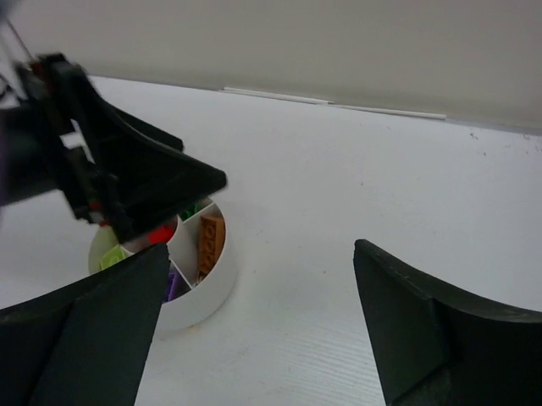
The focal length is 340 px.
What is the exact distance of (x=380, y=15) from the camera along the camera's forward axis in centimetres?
49.2

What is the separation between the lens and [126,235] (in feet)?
0.655

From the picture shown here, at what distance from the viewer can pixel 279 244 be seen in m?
0.443

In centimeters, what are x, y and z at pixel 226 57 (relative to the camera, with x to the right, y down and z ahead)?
(-8.8, -28.2, 63.6)

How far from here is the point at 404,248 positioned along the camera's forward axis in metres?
0.425

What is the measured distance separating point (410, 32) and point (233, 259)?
1.389 feet

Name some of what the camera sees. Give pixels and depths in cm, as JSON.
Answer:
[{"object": "tub", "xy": [212, 283], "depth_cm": 33.5}]

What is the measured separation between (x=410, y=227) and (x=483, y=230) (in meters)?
0.092

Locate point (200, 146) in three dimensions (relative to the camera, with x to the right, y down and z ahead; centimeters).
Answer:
(-12.4, -10.0, 57.1)

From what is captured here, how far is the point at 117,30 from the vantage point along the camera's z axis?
666mm

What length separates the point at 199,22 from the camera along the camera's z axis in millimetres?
596

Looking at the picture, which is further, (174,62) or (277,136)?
(174,62)

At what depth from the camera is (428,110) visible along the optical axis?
58.6 cm

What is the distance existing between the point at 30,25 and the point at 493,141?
0.960 m

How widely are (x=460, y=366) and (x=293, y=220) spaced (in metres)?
0.400

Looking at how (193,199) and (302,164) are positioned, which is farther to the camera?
(302,164)

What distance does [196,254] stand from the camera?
1.247 feet

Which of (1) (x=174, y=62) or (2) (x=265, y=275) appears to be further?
(1) (x=174, y=62)
